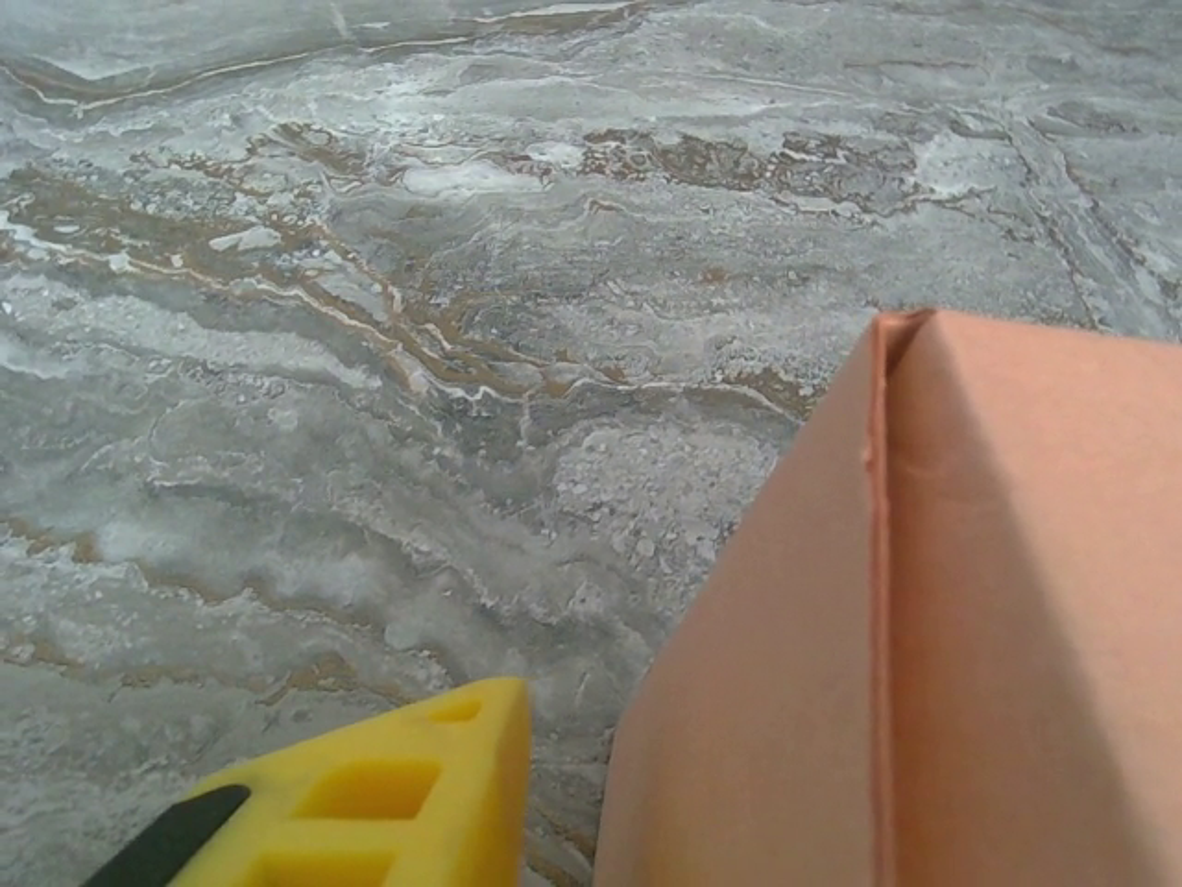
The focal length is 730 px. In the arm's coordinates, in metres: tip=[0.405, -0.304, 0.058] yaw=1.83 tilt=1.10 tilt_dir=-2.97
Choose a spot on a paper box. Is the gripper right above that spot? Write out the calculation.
Paper box: at (916, 682)
Where the gripper would land: (573, 783)
Error right in the picture ≈ 0.011 m
Error up in the picture ≈ -0.013 m (measured parallel to the ground, though from here the point appears above the landing spot)
Picture right, in the arm's axes = (cos(yaw), sin(yaw)) = (cos(1.83), sin(1.83)) = (-0.256, 0.967)
Picture up, in the arm's axes = (-sin(yaw), cos(yaw)) = (-0.967, -0.256)
Move = error right × picture right + error up × picture up = 0.011 × (-0.256, 0.967) + (-0.013) × (-0.967, -0.256) = (0.010, 0.014) m
Target = tip + move = (0.405, -0.304) + (0.010, 0.014) = (0.415, -0.290) m
Distance to move = √(0.010² + 0.014²) = 0.017 m
Lined up (within 0.02 m)? 0.017 < 0.02, so yes
